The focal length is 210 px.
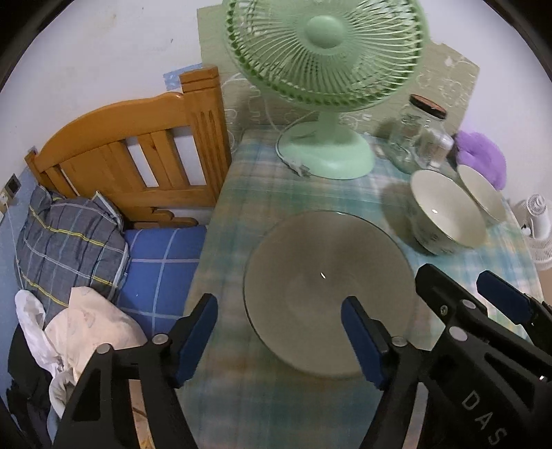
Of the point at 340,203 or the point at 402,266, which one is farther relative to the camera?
the point at 340,203

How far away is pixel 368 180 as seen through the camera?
300mm

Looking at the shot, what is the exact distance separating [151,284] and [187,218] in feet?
0.84

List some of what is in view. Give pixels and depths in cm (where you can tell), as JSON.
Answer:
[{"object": "bed", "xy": [162, 263], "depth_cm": 53.1}, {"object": "round grey-green glass plate", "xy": [328, 294]}]

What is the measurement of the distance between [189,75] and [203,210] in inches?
16.23

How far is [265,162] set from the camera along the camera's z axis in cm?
31.8

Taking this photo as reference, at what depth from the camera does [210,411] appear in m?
0.14

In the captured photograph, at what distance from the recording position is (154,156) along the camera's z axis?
1.446 ft

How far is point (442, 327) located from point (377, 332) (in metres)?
0.18

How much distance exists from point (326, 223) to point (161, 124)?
43.1cm

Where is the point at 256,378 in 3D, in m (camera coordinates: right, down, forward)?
(-0.019, 0.120, 0.156)

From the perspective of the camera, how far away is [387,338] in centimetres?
7.1

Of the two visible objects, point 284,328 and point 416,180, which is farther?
point 416,180

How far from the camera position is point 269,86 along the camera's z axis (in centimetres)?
18.6

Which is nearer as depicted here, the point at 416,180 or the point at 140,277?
the point at 416,180

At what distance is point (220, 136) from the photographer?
39.4 centimetres

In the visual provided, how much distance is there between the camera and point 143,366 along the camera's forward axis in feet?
0.18

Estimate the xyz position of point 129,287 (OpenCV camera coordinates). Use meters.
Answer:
(-0.427, 0.135, 0.493)
